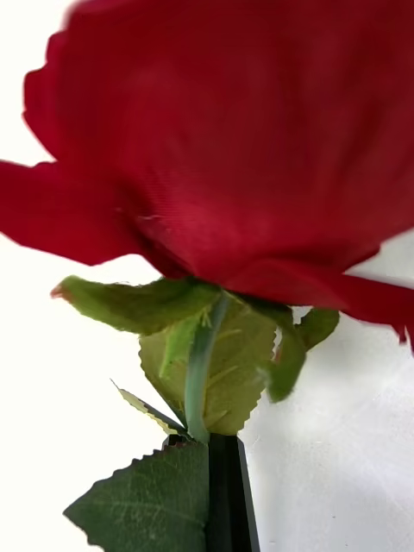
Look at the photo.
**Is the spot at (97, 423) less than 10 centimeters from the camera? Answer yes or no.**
No

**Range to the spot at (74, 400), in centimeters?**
17.0 centimeters

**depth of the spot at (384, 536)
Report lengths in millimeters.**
148 millimeters

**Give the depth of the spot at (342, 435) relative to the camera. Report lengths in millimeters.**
147 millimeters

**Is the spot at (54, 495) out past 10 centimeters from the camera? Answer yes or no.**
Yes

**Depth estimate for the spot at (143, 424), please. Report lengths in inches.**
6.5 inches

